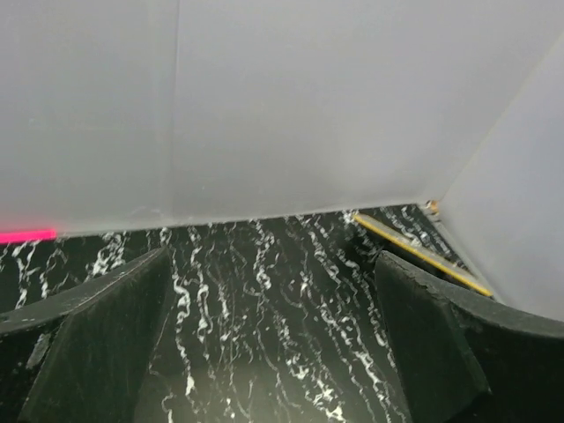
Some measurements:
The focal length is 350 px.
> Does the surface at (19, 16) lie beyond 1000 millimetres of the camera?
No
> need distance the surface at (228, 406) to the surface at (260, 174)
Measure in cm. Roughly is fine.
47 centimetres
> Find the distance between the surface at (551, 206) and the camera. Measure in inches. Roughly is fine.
29 inches
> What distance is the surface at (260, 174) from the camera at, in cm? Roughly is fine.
79 centimetres
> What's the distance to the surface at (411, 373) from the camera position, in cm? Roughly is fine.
11 centimetres
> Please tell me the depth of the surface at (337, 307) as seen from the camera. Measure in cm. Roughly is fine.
72 centimetres
